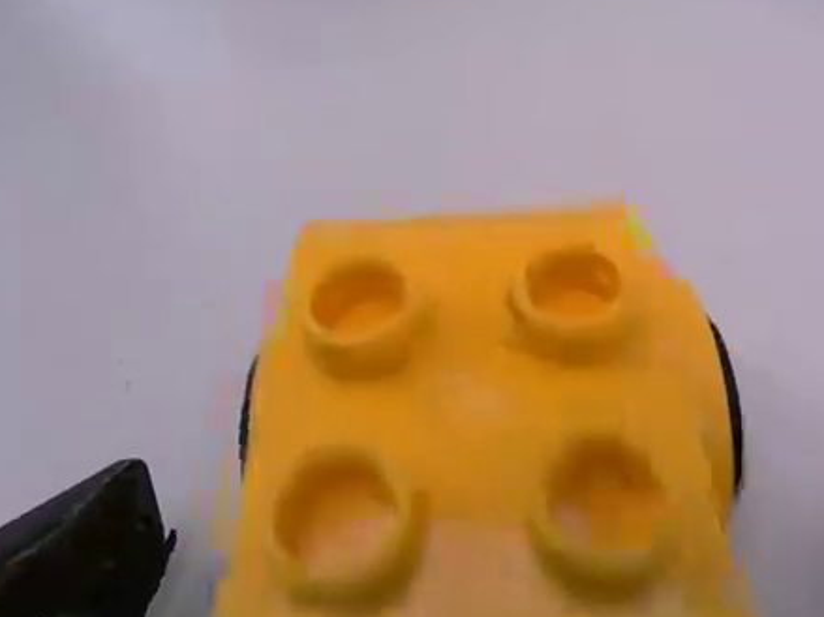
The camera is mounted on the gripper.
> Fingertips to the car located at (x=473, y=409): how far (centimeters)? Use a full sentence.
The car located at (x=473, y=409) is located 3 cm from the end effector's fingertips.
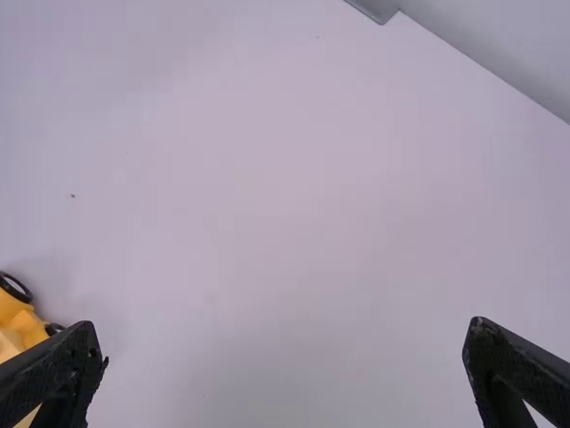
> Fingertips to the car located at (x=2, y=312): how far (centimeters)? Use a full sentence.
The car located at (x=2, y=312) is located 20 cm from the end effector's fingertips.
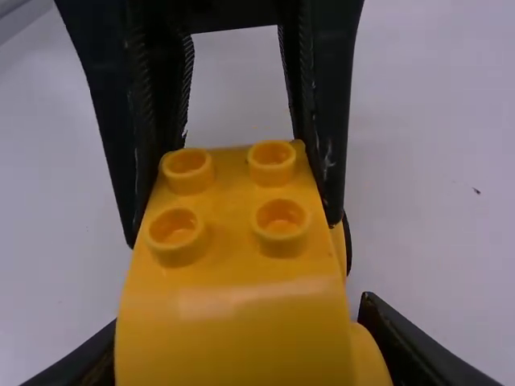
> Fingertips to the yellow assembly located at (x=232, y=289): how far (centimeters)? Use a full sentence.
The yellow assembly located at (x=232, y=289) is located 4 cm from the end effector's fingertips.
